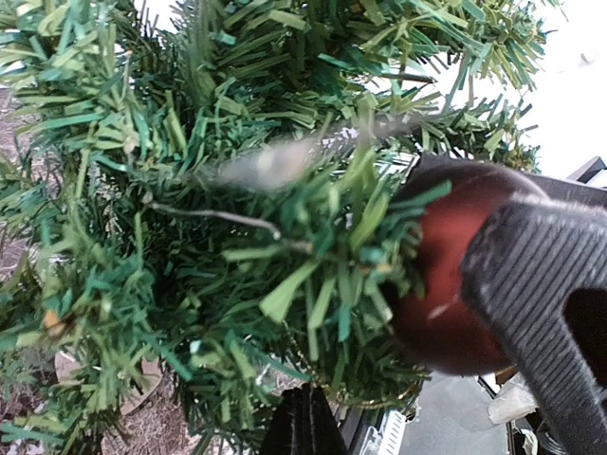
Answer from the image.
> Give me the depth of the spot at pixel 495,422. Roughly is fine.
Around 61 cm.
> Can you tell how much farther the camera is from the spot at pixel 523,389 than from the spot at pixel 179,414? Roughly is fine.
Around 32 cm.
> camera distance: the spot at pixel 506,323 less than the spot at pixel 438,391? (yes/no)
Yes.
